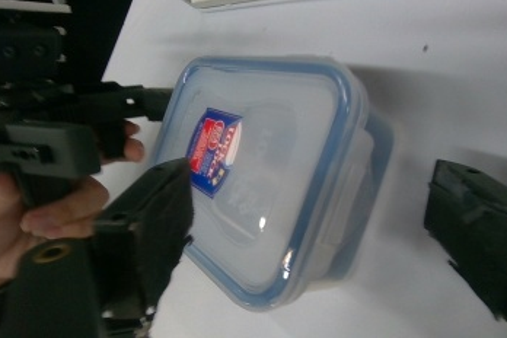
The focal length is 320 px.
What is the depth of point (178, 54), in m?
0.310
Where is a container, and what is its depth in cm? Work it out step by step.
Position in the image: (276, 179)
Edges: (225, 292), (303, 57)
Apparent span = sqrt((303 - 225)**2 + (292 - 57)**2) = 248 px
Physical span ~ 9.4 cm
Distance = focal length * physical span / apparent span = 320 * 9.4 / 248 = 12.1 cm
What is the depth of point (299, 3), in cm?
20.3
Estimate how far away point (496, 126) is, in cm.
11.4
